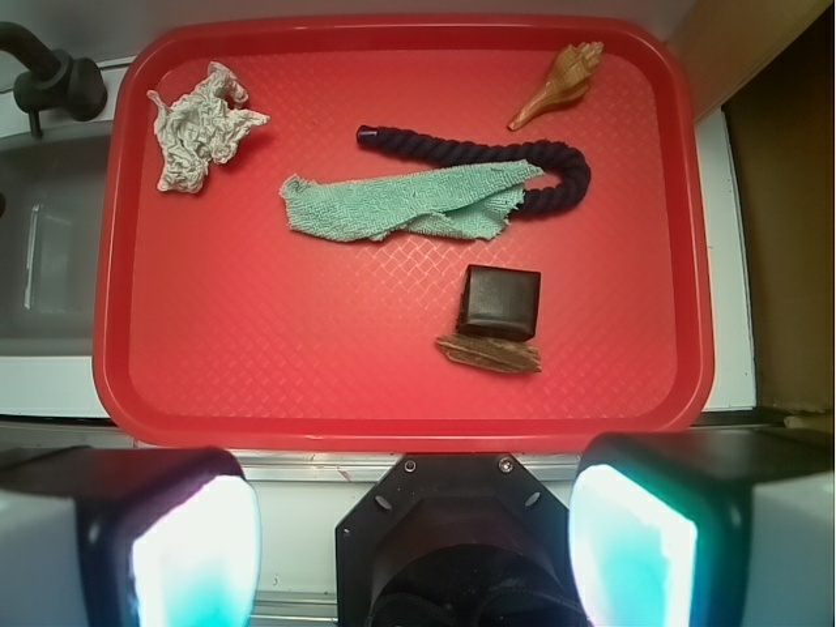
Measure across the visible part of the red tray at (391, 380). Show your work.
True size ~ 42.7 cm
Edges: (102, 234), (703, 234)
Apparent size = 703 - 102 = 601 px
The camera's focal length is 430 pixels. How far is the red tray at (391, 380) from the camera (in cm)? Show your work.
Depth = focal length * true size / apparent size = 430 * 42.7 / 601 = 30.6 cm
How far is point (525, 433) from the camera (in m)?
0.283
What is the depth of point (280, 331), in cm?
30.6
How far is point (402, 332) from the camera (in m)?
0.303
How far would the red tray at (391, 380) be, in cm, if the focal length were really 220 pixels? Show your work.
Depth = focal length * true size / apparent size = 220 * 42.7 / 601 = 15.6 cm
